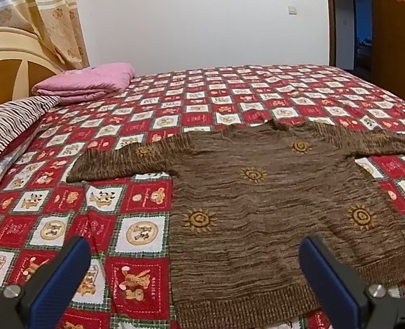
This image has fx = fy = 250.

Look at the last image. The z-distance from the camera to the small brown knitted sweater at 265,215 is 38.1 centimeters.
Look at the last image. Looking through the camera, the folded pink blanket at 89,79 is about 116.4 centimeters away.
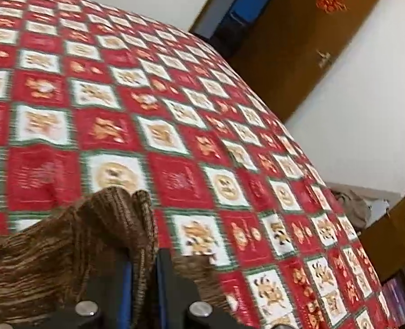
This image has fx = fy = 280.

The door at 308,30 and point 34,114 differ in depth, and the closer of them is point 34,114.
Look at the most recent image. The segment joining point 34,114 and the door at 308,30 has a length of 257.7 centimeters.
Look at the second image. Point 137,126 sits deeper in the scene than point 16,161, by 15.8 centimeters.
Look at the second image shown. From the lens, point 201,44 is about 113.2 centimeters away.
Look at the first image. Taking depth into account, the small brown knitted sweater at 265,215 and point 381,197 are 23.5 centimeters apart.
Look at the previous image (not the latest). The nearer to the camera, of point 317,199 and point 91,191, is point 317,199.
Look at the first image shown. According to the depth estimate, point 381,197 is 37.5 centimeters from the camera.
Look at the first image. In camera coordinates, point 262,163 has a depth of 51.7 centimeters.
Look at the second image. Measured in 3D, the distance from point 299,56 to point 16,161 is 256.9 centimeters.
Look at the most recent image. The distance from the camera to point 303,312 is 36.0 centimeters.
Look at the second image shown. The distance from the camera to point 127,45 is 68.5 centimeters.
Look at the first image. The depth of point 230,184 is 45.5 centimeters.
